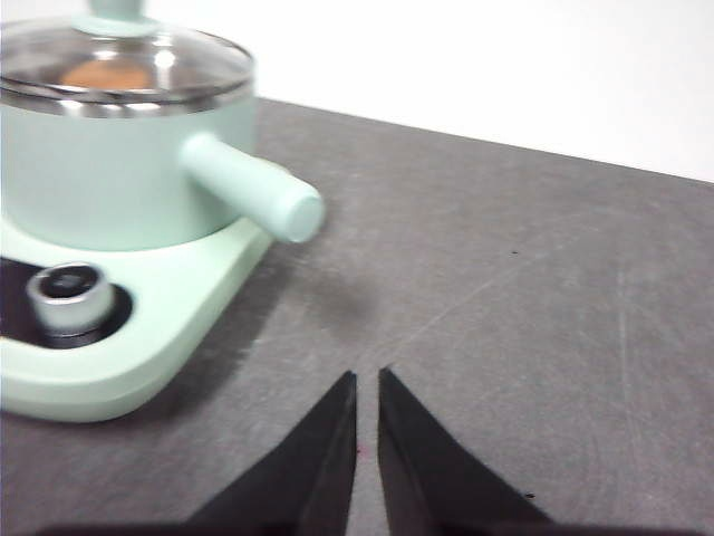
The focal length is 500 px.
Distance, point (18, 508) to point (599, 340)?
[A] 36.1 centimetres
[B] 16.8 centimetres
[A] 36.1 centimetres

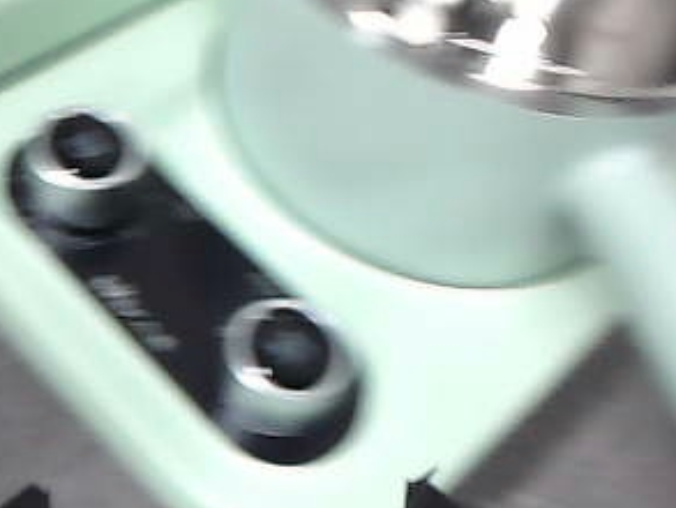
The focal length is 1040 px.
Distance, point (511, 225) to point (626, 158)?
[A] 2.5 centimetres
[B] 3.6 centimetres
[B] 3.6 centimetres

